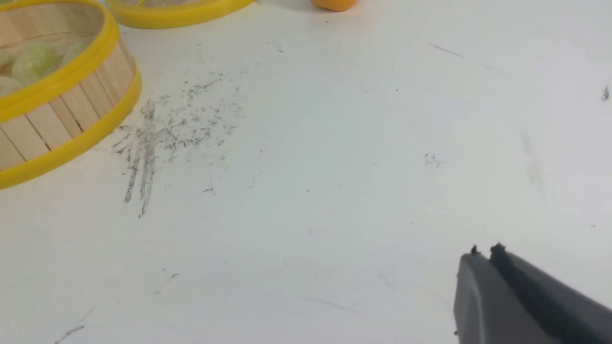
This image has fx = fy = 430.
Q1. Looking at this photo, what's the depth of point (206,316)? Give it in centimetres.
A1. 25.4

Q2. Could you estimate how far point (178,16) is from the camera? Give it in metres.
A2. 0.524

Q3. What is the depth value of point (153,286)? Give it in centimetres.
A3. 27.2

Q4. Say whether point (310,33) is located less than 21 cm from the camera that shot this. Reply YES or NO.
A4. NO

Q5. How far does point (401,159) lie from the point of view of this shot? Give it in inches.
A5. 12.8

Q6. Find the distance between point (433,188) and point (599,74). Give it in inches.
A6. 7.8

